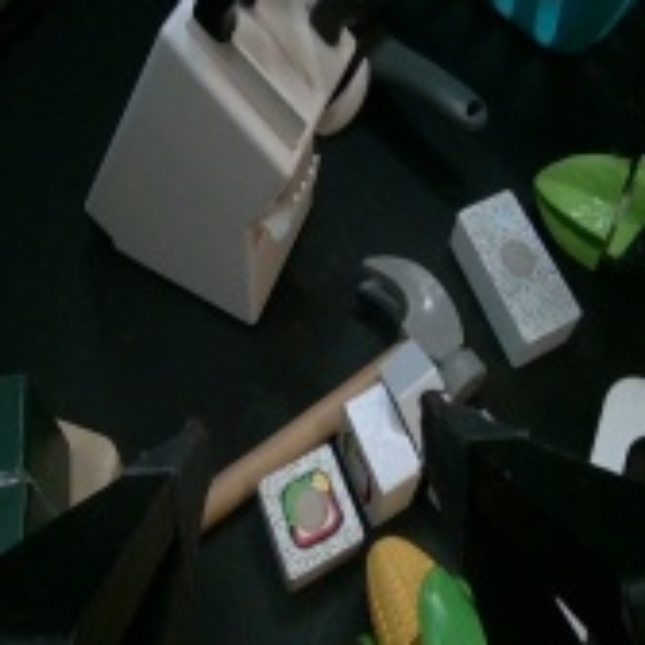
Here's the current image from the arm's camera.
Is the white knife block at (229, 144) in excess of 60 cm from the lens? Nope.
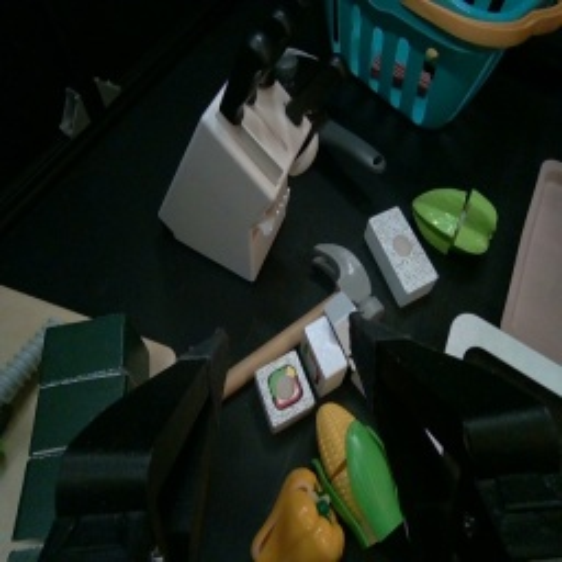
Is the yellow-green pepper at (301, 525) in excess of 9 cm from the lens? Yep.
